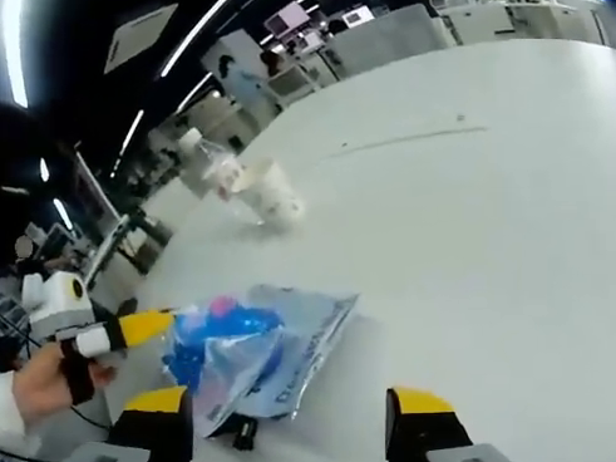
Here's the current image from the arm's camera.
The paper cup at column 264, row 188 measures 5.7 centimetres across.
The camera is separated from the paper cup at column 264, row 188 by 29.9 centimetres.
